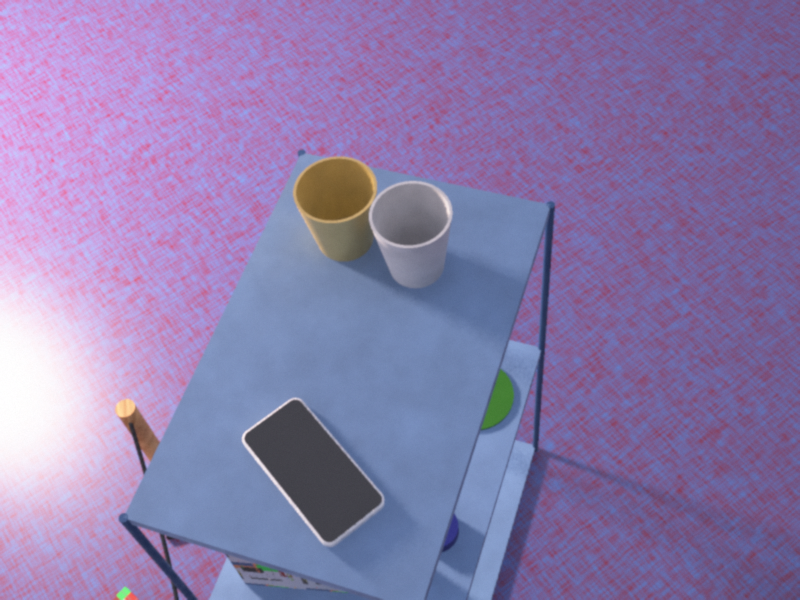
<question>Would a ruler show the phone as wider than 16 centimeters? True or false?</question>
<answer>false</answer>
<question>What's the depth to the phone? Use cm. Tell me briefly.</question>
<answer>98.5 centimeters.</answer>
